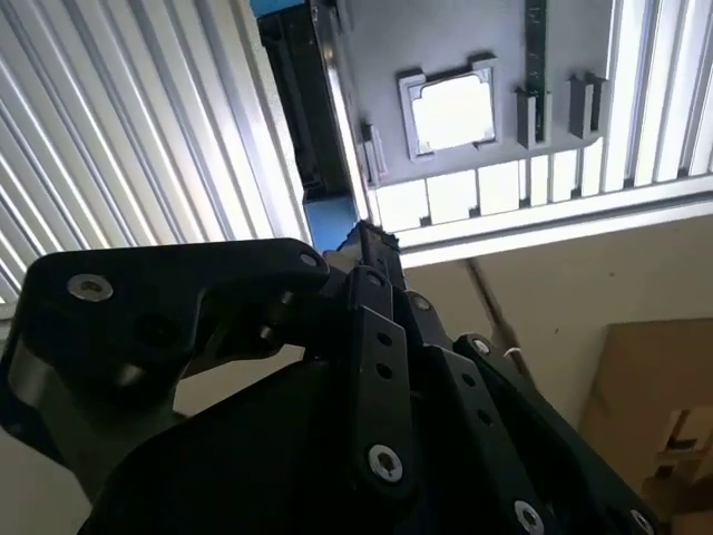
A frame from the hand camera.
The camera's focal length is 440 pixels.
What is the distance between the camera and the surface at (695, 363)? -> about 103.5 centimetres
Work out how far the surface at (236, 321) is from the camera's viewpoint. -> about 10.1 centimetres
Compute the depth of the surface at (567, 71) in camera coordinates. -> about 28.4 centimetres
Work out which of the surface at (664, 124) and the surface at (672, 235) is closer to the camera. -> the surface at (664, 124)
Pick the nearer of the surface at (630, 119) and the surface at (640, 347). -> the surface at (630, 119)
